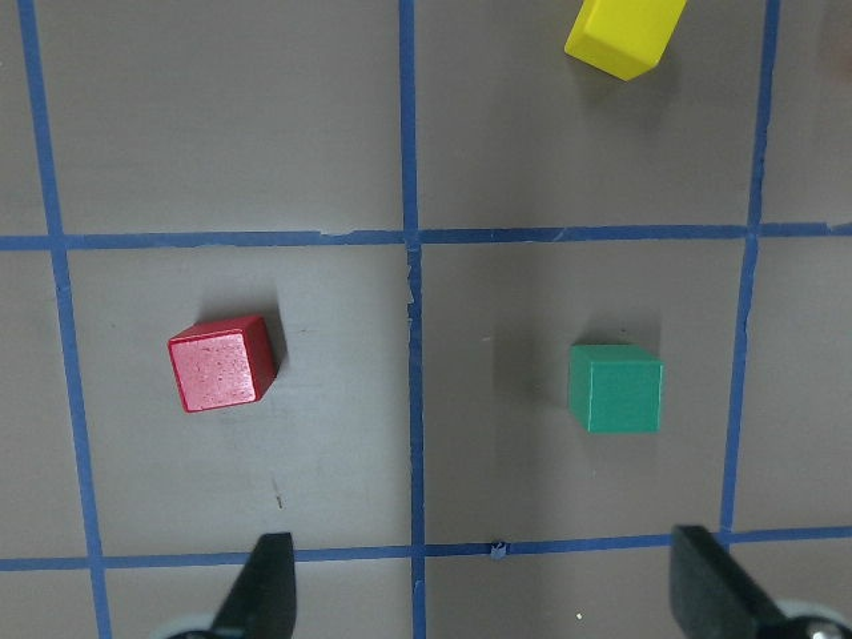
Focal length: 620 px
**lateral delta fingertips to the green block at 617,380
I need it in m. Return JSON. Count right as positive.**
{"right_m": 0.108}

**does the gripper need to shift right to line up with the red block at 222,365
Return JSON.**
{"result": false}

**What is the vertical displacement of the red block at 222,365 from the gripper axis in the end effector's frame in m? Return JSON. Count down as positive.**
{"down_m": -0.005}

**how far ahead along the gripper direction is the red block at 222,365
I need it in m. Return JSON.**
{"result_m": 0.226}

